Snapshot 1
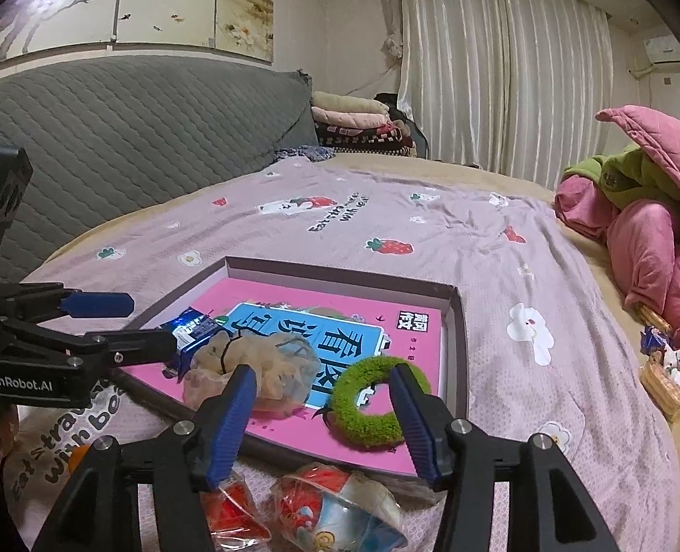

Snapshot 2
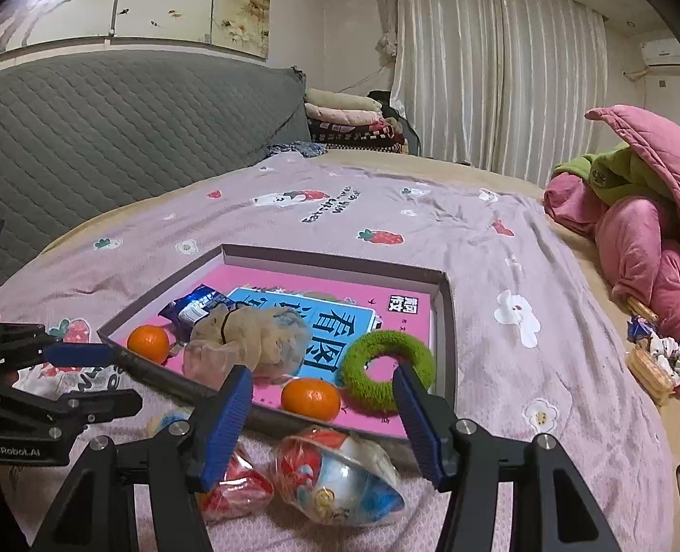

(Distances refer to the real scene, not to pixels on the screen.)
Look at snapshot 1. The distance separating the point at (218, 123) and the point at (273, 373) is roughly 1.15 m.
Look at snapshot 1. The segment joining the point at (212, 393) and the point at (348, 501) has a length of 0.12 m.
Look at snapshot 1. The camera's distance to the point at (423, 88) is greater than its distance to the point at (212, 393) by 1.95 m.
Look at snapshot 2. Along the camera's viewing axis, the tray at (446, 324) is 0.25 m out.
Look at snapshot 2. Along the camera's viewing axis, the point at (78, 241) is 0.44 m out.
